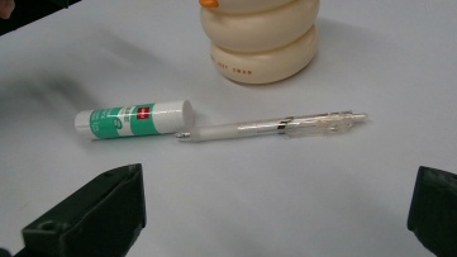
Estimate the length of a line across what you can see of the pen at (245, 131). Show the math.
Physical span ≈ 14.1 cm
Endpoints: (179, 138), (364, 120)
Apparent span = sqrt((364 - 179)^2 + (138 - 120)^2) = 186 px
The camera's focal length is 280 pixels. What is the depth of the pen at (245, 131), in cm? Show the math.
Distance from the camera = focal length * physical span / apparent span = 280 * 14.1 / 186 = 21.2 cm
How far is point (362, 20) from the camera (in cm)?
28.7
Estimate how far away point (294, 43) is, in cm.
22.3
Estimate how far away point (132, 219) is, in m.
0.069
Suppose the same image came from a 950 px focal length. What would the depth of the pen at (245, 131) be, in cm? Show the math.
Distance from the camera = focal length * physical span / apparent span = 950 * 14.1 / 186 = 72.0 cm
